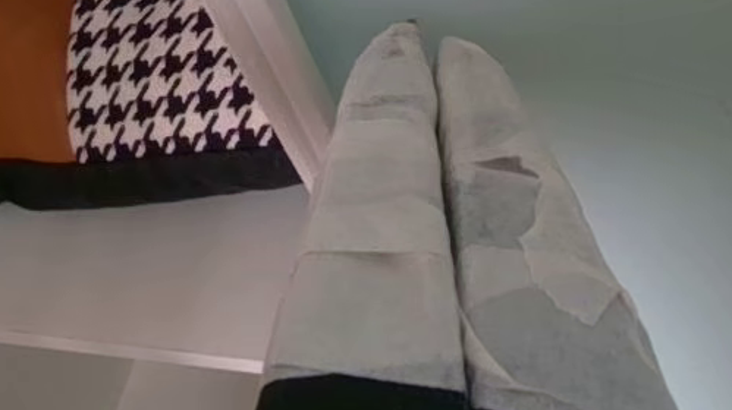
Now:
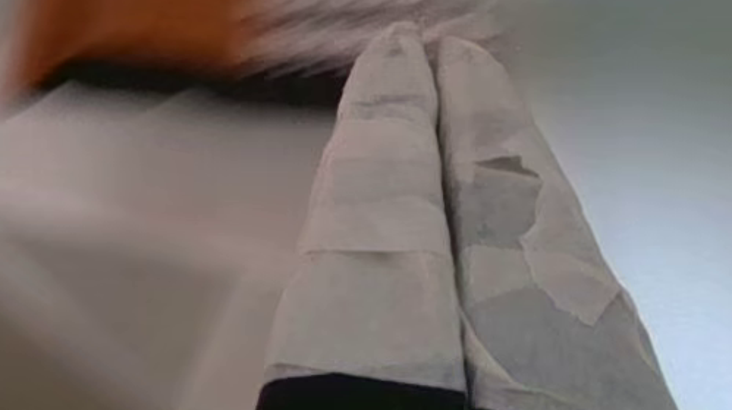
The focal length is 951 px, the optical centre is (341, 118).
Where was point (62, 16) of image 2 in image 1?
out of view
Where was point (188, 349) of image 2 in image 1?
out of view
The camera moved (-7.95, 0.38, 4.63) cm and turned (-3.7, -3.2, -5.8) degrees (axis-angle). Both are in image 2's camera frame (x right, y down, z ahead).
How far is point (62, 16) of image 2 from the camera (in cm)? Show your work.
Match in image 1: out of view, so can't triangulate
Estimated depth ≈ 54.5 cm
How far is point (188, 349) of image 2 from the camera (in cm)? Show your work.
Match in image 1: out of view, so can't triangulate
Estimated depth ≈ 100.0 cm
